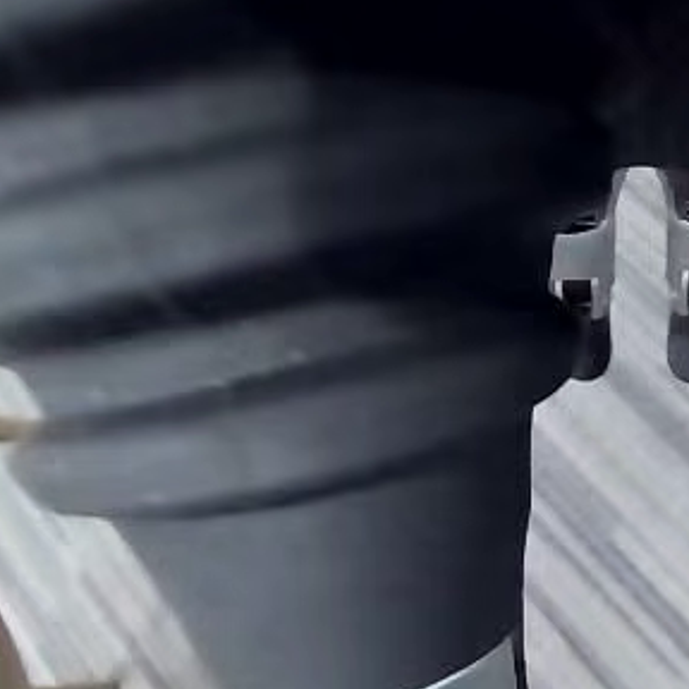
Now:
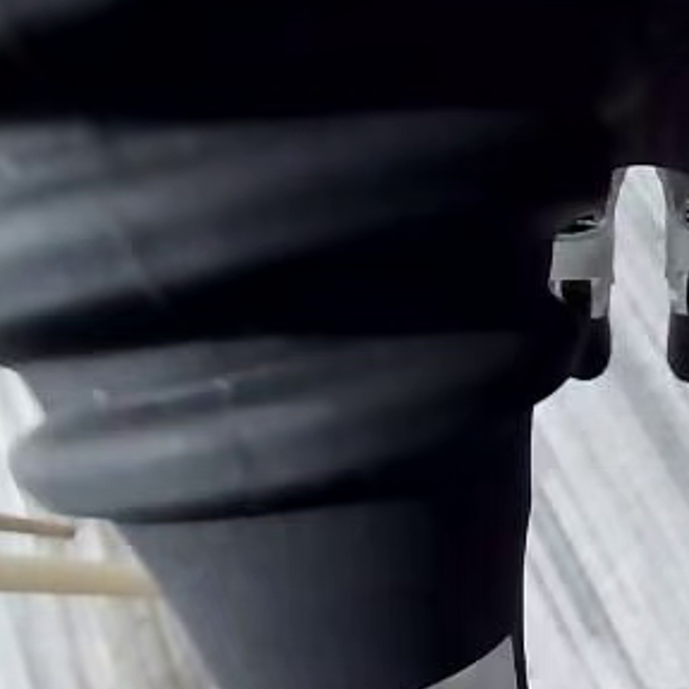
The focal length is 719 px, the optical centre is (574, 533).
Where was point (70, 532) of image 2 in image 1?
[114, 686]
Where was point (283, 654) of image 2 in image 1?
on the gripper
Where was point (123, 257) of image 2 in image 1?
on the gripper
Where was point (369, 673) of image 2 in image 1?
on the gripper
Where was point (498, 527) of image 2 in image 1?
on the gripper
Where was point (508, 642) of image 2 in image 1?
on the gripper
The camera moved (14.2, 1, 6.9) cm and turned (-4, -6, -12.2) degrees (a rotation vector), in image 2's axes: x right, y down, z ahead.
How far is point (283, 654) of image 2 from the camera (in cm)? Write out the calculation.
In image 1: it moves with the camera, so can't triangulate
Depth by eye ~ 6.2 cm
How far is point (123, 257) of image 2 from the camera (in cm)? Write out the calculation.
In image 1: it moves with the camera, so can't triangulate
Depth by eye ~ 4.6 cm
